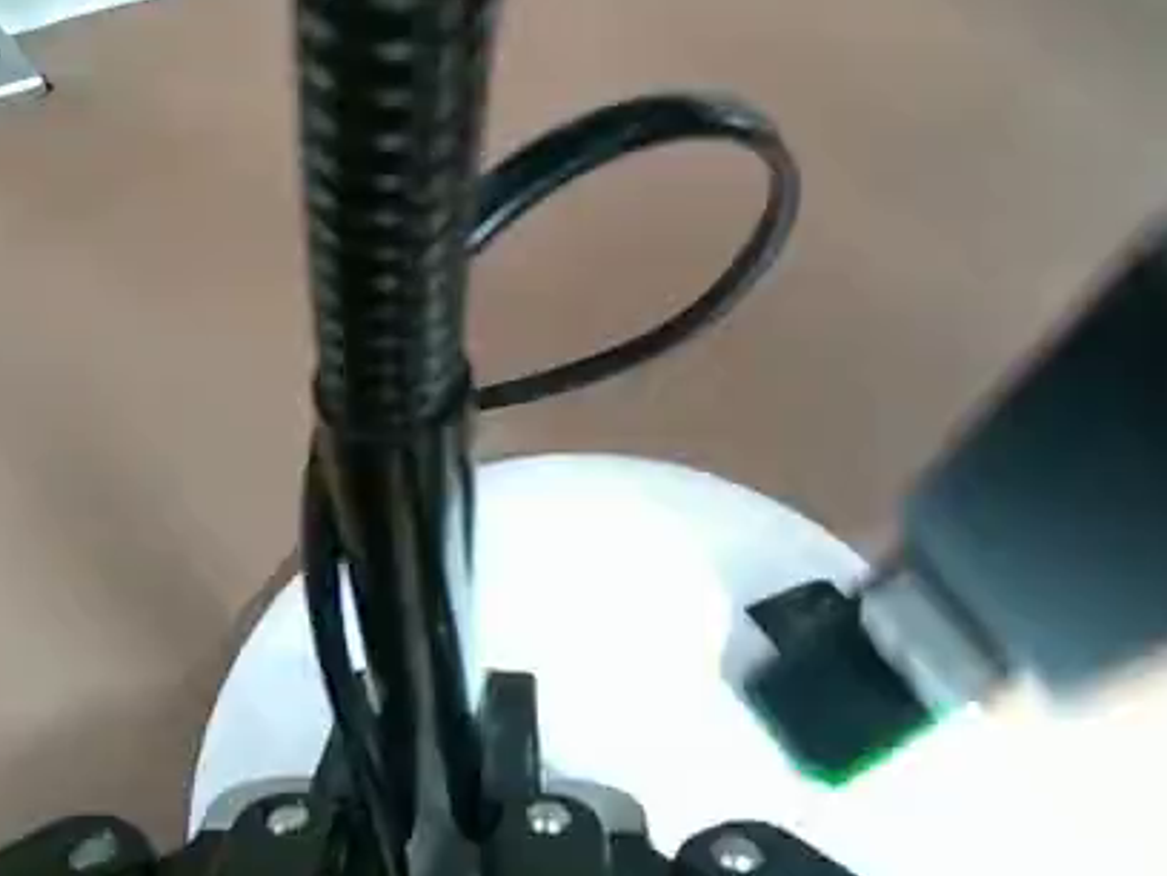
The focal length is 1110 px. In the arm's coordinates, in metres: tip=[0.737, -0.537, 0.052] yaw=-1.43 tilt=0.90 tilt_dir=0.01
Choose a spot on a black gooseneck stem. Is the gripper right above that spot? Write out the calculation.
Black gooseneck stem: pixel (390, 101)
Spot straight below the gripper: (422, 846)
Offset right in the picture: about -0.014 m
Offset up in the picture: about -0.022 m (measured parallel to the ground, though from here the point appears above the landing spot)
Picture right, in the arm's axes = (cos(yaw), sin(yaw)) = (cos(-1.43), sin(-1.43)) = (0.140, -0.990)
Picture up, in the arm's axes = (-sin(yaw), cos(yaw)) = (0.990, 0.140)
Move = offset right * picture right + offset up * picture up = -0.014 * (0.140, -0.990) + (-0.022) * (0.990, 0.140) = (-0.024, 0.011) m
Goal = tip + move = (0.737, -0.537) + (-0.024, 0.011) = (0.713, -0.526) m
Length of the move = sqrt((-0.024)^2 + 0.011^2) = 0.026 m
Lined up (within 0.02 m)? 0.026 >= 0.02, so no
